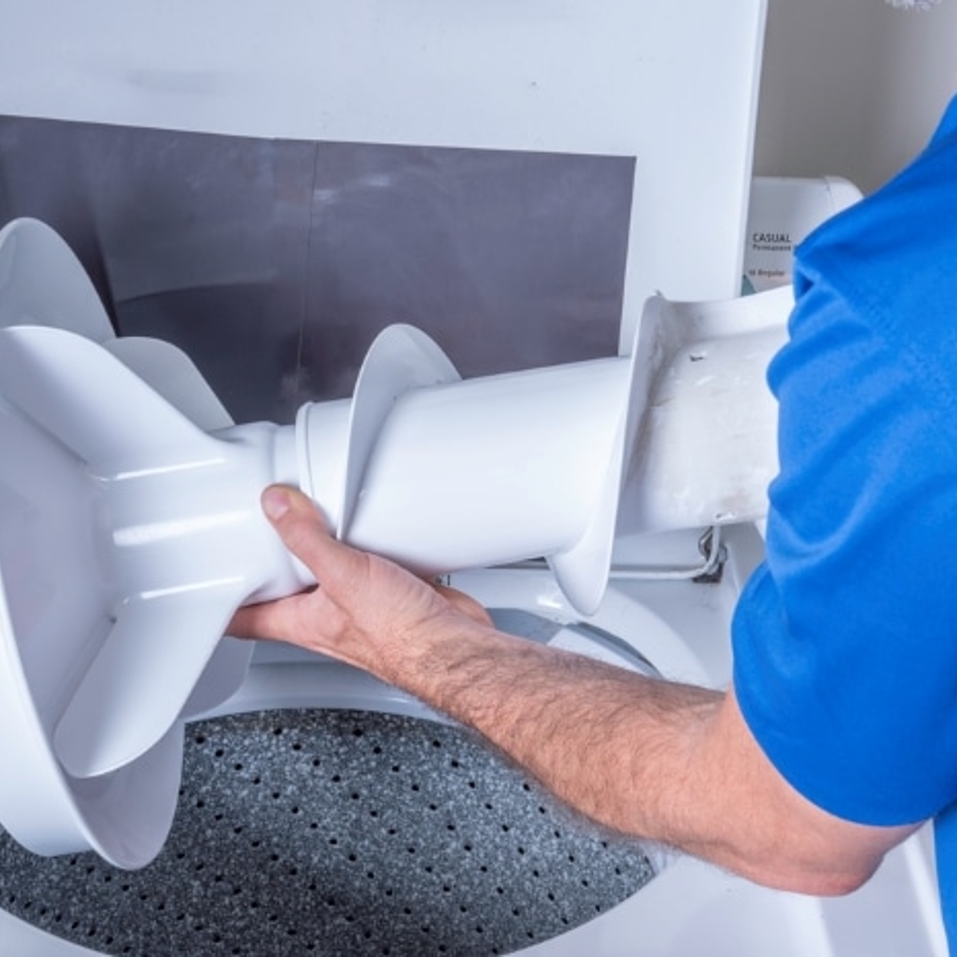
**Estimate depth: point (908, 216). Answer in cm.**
about 111.4 centimetres

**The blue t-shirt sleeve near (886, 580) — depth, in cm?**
about 114.4 centimetres

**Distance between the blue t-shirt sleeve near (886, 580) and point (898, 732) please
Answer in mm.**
about 96 millimetres

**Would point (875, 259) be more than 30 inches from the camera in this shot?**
yes

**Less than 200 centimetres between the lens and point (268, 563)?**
yes

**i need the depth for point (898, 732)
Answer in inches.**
about 47.2 inches

